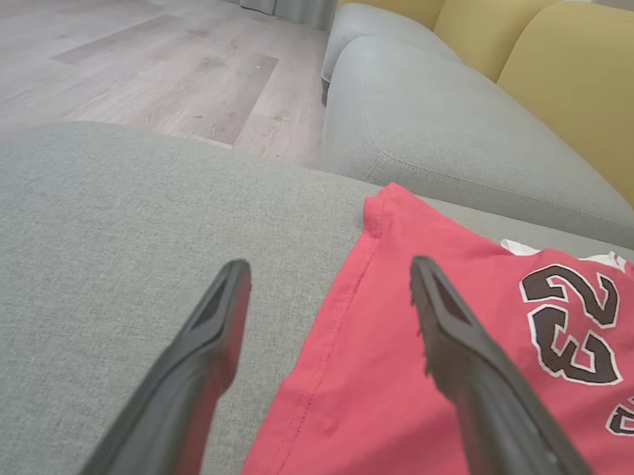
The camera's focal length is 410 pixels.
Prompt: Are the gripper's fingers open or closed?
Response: The gripper's fingers are open, with a gap between them.

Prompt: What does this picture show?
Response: Two dark gripper fingers reach over a grey surface where a red piece of fabric with black and white markings lies, with a grey and yellow sofa behind it.

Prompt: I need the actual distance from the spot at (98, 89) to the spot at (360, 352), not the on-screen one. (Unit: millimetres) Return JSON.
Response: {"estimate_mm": 1479}

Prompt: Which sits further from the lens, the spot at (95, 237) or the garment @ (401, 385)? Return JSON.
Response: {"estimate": "spot at (95, 237)"}

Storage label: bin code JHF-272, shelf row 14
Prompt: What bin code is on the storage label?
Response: JHF-272

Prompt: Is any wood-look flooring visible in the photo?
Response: Yes, at the top left.

